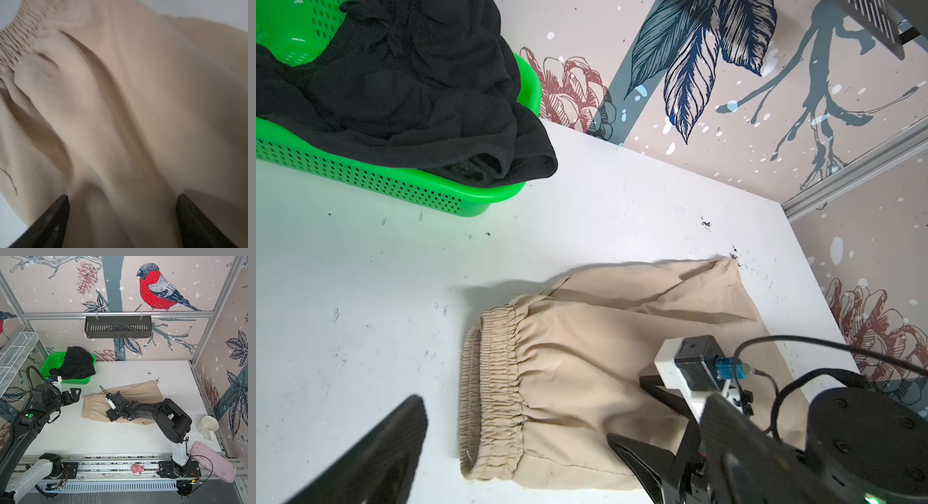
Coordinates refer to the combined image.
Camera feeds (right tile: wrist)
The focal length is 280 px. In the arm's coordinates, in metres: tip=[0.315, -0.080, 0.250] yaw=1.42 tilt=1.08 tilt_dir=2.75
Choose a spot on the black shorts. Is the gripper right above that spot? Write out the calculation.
Black shorts: at (380, 87)
Going straight down, the gripper lands at: (463, 428)
Error right in the picture ≈ -0.163 m
Error up in the picture ≈ 0.332 m
Picture right, in the arm's axes = (cos(yaw), sin(yaw)) = (cos(1.42), sin(1.42)) = (0.150, 0.989)
Picture up, in the arm's axes = (-sin(yaw), cos(yaw)) = (-0.989, 0.150)
Move = error right × picture right + error up × picture up = -0.163 × (0.150, 0.989) + 0.332 × (-0.989, 0.150) = (-0.353, -0.111) m
Goal = tip + move = (0.315, -0.080) + (-0.353, -0.111) = (-0.038, -0.191) m
Length of the move = √((-0.353)² + (-0.111)²) = 0.370 m
Lined up (within 0.02 m)? 0.370 ≥ 0.02, so no
